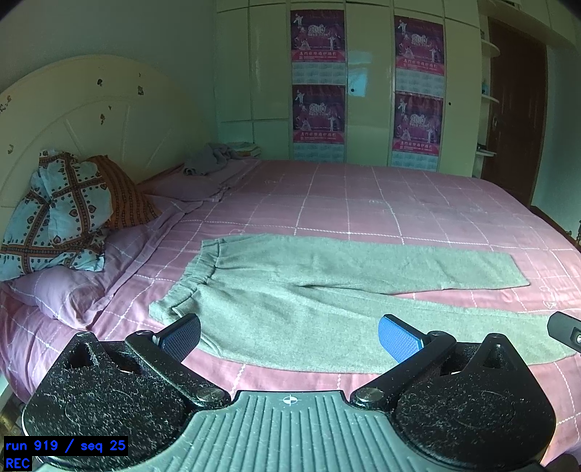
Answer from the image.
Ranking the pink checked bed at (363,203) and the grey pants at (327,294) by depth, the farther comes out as the pink checked bed.
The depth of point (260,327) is 17.9 inches.
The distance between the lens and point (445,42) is 49.9 inches.
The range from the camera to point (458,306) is 18.5 inches.
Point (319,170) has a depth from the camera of 51.1 inches.
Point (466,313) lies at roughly 17.6 inches from the camera.
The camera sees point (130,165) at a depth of 39.0 inches.
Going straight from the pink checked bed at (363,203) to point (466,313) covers 22.2 inches.
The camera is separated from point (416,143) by 69.2 inches.
